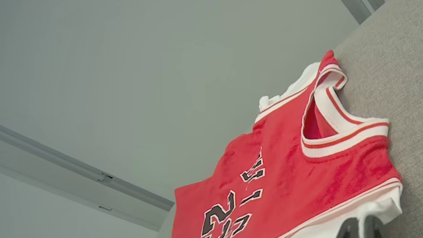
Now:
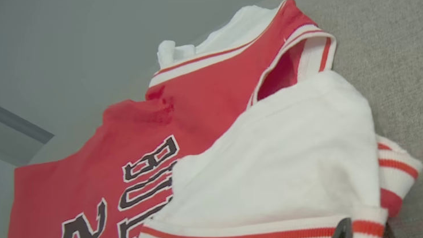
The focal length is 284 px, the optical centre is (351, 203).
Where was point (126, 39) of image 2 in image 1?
[223, 116]
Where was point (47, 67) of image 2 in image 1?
[168, 149]
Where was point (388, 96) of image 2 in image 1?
out of view
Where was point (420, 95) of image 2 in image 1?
out of view
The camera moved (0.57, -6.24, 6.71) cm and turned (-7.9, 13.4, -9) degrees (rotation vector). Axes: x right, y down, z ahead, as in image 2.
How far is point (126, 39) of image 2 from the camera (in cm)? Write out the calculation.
In image 1: (223, 116)
Lens distortion: too large to triangulate
Depth ≈ 63.2 cm
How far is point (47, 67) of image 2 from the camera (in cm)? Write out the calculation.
In image 1: (168, 149)
Lens distortion: too large to triangulate
Depth ≈ 66.0 cm
